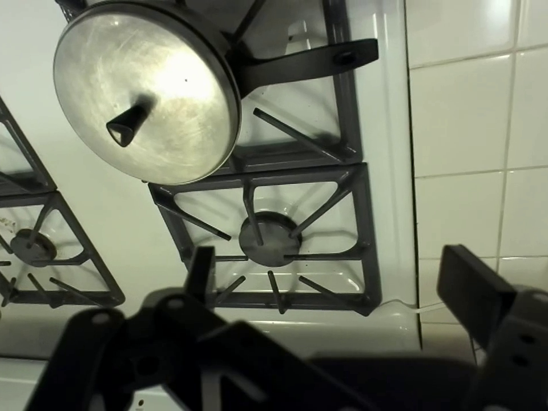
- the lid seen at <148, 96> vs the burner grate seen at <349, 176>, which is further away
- The burner grate.
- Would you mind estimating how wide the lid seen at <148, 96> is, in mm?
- Approx. 155 millimeters.
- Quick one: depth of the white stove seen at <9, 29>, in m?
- Approx. 0.441 meters.
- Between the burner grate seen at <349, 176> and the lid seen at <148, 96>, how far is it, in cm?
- Approx. 22.4 centimeters.
